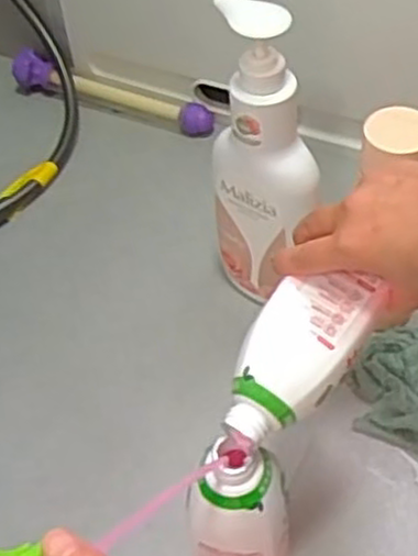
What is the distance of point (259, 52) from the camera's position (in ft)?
1.967

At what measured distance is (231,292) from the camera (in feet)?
2.672

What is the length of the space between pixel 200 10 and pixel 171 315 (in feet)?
1.127

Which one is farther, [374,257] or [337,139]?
[337,139]

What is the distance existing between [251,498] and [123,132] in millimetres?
591

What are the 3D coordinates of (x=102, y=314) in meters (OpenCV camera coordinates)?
(-0.104, 0.035, 0.818)

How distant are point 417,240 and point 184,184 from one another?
1.609ft

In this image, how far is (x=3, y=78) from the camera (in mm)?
1085

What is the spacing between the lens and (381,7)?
0.775m

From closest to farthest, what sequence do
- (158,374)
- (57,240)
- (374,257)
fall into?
(374,257), (158,374), (57,240)

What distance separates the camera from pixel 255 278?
76.6cm

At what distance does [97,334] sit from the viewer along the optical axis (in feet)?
2.635

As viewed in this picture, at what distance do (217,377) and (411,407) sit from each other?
181 mm

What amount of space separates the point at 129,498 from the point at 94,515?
0.100ft

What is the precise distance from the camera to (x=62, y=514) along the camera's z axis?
0.686 metres

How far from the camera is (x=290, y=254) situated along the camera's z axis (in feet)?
1.632

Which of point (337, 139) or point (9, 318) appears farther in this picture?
point (337, 139)

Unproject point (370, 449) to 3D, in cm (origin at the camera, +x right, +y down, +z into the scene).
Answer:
(13.7, 14.4, 68.9)

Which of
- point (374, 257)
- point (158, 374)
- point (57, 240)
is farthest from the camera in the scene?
point (57, 240)

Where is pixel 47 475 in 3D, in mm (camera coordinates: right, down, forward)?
(-134, 164, 705)

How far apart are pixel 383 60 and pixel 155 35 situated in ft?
0.933

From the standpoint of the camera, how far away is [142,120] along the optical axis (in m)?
1.000
